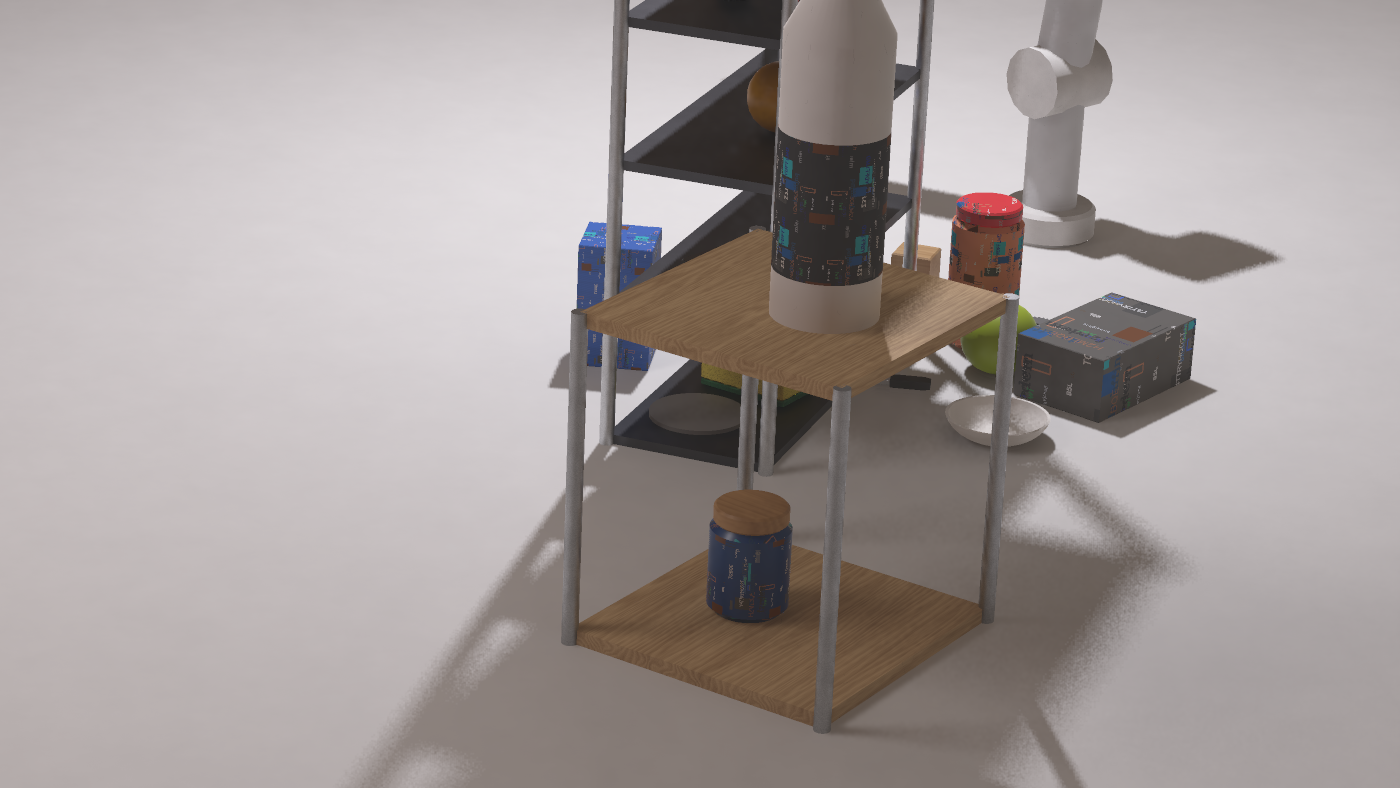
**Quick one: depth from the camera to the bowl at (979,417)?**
11.6 ft from the camera.

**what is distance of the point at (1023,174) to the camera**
The depth is 13.9 ft.

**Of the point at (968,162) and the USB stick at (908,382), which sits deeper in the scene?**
The point at (968,162) sits farther back.

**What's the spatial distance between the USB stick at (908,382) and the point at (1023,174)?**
Best guess: 2.2 ft.

